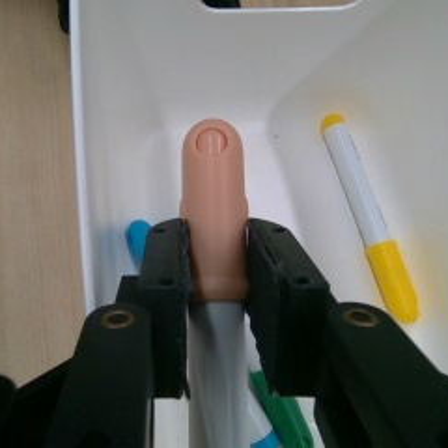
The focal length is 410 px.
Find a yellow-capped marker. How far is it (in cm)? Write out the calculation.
Pixel: (381, 251)
Opposite edges: (330, 117), (409, 322)
Span in pixels = sqrt((409 - 330)**2 + (322 - 117)**2) = 220 px
Physical span ~ 13.1 cm
Distance = focal length * physical span / span in pixels = 410 * 13.1 / 220 = 24.4 cm
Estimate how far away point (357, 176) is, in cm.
24.6
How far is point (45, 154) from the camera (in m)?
0.249
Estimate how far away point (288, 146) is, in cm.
26.1
